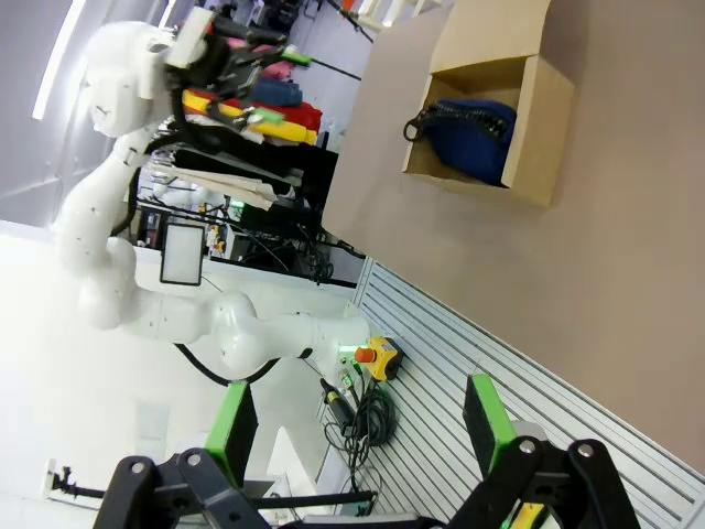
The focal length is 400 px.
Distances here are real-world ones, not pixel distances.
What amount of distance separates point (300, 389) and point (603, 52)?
1343mm

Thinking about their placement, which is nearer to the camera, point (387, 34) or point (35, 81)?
point (387, 34)

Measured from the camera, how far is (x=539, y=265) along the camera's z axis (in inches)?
18.82

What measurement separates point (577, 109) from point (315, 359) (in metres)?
0.84

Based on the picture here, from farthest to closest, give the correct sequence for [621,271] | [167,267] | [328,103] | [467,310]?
1. [328,103]
2. [167,267]
3. [467,310]
4. [621,271]

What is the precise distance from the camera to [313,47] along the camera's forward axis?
15.852 ft

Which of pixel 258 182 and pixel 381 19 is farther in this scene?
pixel 381 19

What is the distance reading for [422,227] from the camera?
0.71m

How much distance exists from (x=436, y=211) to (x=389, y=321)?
15.09 inches

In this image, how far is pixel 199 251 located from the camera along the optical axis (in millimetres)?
1136

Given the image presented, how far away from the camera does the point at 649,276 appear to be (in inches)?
13.41

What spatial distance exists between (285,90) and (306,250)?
1.86 metres

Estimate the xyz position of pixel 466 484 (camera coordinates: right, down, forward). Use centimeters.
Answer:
(21.6, 40.1, 66.7)

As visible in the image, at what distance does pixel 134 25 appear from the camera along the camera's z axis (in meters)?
0.43

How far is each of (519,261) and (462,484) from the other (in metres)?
0.46

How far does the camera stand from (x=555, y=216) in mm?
464

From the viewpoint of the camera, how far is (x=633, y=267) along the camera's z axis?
35.9 centimetres

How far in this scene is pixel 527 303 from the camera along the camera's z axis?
1.597 feet

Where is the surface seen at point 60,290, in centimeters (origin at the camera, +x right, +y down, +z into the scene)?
(-128.1, 7.5, 141.8)

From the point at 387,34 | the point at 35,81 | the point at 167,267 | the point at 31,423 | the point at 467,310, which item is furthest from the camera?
the point at 35,81

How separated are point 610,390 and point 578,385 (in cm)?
4.3

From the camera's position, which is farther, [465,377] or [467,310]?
[465,377]

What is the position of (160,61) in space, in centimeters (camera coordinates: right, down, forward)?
(-24.5, -26.9, 41.6)
